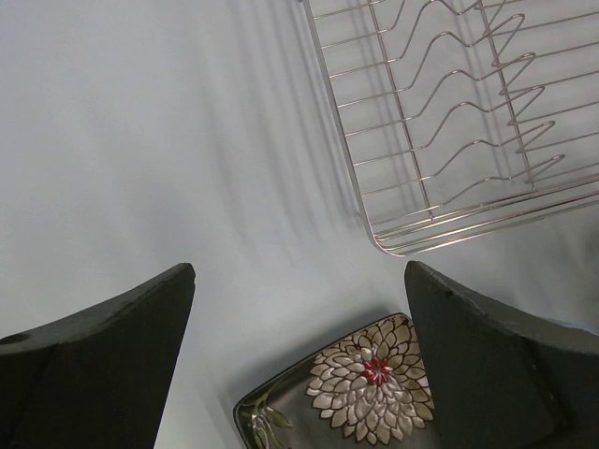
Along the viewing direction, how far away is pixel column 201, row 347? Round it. about 0.36 m
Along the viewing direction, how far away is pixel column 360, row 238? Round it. about 0.37 m
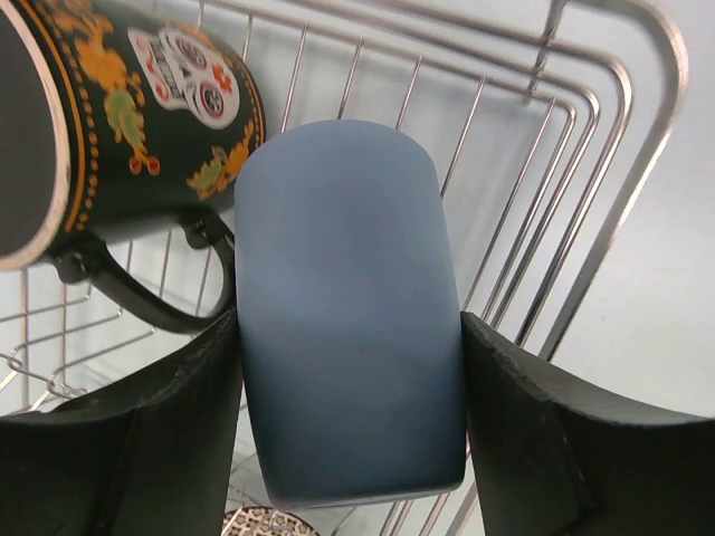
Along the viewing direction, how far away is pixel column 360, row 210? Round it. about 0.12 m
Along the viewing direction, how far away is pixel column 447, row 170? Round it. about 0.22 m
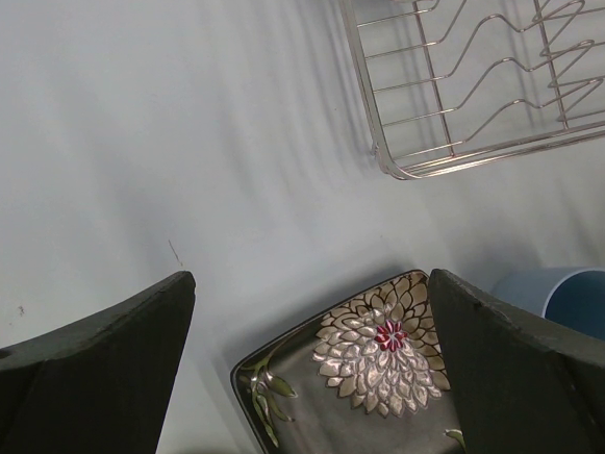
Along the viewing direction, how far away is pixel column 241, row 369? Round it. about 0.33 m
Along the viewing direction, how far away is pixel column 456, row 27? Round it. about 0.37 m
